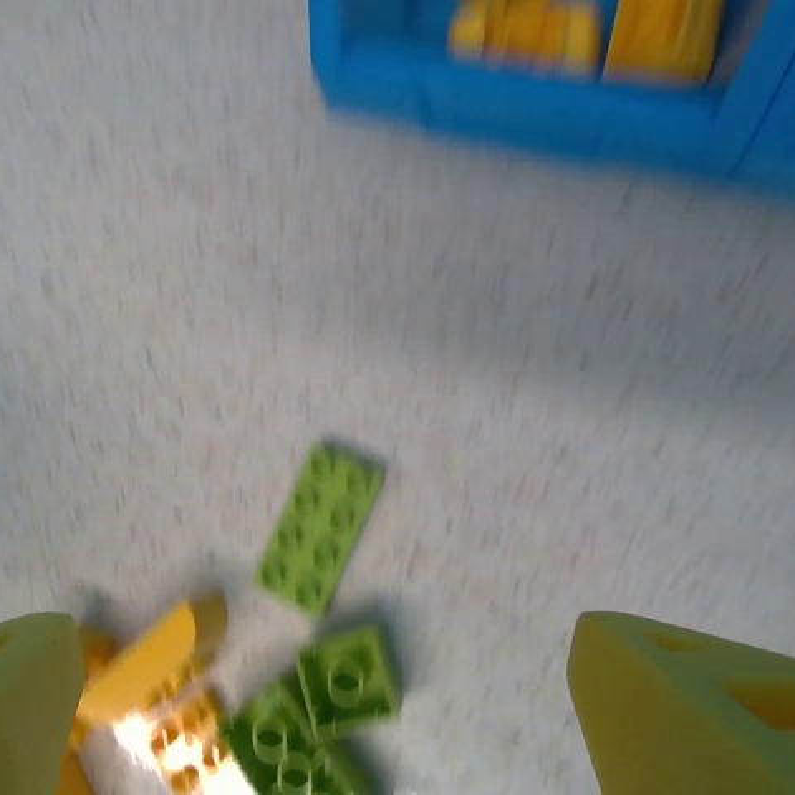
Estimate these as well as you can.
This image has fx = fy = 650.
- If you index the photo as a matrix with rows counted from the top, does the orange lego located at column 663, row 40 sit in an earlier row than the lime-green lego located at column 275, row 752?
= yes
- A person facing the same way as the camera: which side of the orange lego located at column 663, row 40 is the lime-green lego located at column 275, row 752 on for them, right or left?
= left
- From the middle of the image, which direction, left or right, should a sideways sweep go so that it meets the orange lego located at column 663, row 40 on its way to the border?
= right
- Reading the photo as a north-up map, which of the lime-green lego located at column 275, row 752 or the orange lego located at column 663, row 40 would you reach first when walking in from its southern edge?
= the lime-green lego
